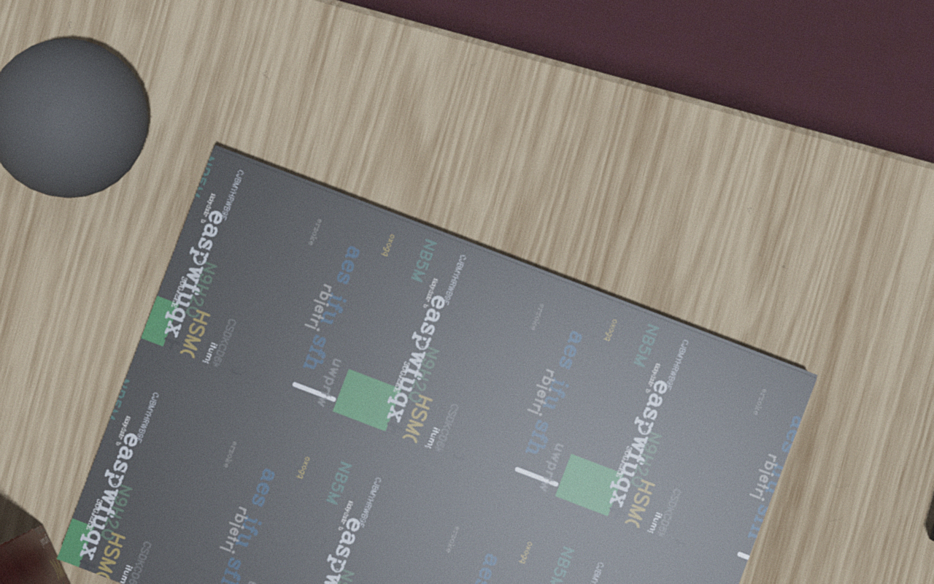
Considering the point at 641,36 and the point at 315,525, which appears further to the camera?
the point at 641,36

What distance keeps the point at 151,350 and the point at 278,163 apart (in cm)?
6.4

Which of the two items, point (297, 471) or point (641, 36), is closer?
point (297, 471)

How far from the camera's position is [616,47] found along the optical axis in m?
1.45

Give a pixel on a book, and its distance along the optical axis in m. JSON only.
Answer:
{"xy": [417, 414], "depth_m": 0.516}

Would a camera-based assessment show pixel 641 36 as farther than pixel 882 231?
Yes

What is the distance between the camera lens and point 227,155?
1.695 feet

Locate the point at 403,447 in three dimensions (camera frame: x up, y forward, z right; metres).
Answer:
(-0.042, 0.516, -0.017)

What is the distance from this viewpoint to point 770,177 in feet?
1.75

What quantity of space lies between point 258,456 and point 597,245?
11.1cm

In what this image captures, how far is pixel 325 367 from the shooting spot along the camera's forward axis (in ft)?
1.69

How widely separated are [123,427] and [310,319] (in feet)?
0.19

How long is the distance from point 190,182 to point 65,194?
40 mm

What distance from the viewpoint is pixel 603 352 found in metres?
0.52

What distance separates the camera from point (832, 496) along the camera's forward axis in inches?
20.97

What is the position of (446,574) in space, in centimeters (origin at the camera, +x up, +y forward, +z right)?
(-7.7, 51.6, -0.5)

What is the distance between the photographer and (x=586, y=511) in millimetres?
516

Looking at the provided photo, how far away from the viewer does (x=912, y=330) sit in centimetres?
53.3
